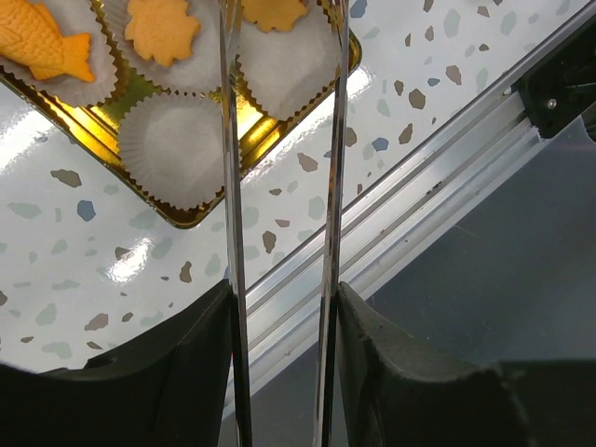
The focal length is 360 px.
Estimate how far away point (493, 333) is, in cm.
42.2
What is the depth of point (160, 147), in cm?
24.1
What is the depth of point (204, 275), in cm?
30.6
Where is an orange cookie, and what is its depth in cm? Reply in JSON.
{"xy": [160, 30], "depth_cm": 22.5}
